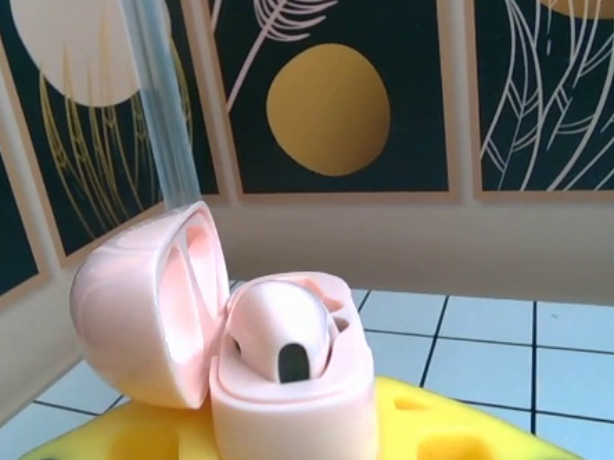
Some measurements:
Suppose someone pokes the lid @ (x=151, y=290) so it slides left in the picture; does it go toward the centre or away from the centre of the frame?
a: away from the centre b: toward the centre

a

Turned upside down by a half turn, would the image show the lid in its left half?
a: yes b: no

b

